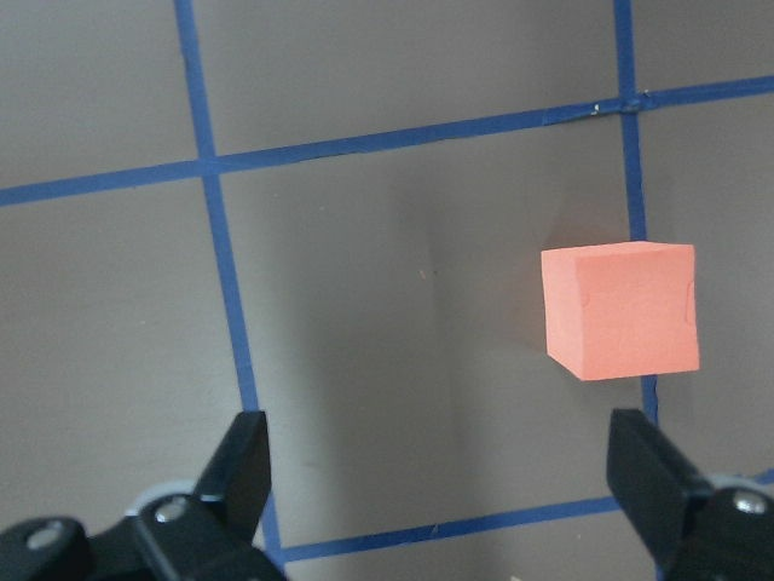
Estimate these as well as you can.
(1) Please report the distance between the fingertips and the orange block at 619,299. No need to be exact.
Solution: 16cm.
